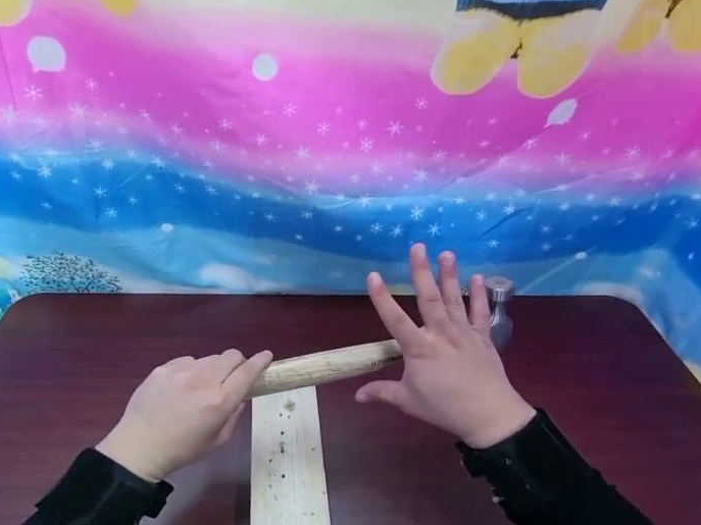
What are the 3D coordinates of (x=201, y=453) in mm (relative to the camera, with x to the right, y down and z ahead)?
(-118, 169, 367)

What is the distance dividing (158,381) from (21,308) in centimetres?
48.5

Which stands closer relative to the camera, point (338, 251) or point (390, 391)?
point (390, 391)

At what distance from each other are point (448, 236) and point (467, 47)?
0.268 metres

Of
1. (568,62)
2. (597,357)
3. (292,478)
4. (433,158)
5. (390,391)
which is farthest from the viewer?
(597,357)

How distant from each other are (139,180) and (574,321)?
76.8cm

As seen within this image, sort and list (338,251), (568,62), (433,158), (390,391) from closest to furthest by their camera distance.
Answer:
(390,391) → (568,62) → (433,158) → (338,251)

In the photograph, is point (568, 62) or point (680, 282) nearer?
point (568, 62)

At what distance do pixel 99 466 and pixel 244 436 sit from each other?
0.734ft

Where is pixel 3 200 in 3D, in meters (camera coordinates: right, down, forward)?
(-0.461, -0.092, 0.610)

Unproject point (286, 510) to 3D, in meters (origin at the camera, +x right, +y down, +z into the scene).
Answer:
(-0.063, 0.272, 0.460)

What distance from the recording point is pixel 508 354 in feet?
2.785

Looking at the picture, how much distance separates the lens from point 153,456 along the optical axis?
13.27 inches

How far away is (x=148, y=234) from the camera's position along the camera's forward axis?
67.8cm

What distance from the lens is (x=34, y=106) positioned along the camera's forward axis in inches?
20.96

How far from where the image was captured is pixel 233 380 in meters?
0.378

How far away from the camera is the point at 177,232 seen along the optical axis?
2.277 feet

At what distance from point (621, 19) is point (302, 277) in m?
0.515

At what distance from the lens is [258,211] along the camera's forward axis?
637 mm

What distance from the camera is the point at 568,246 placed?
0.741 m

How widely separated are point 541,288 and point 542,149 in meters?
0.290

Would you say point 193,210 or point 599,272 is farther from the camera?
point 599,272

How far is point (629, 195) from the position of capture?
2.259 feet
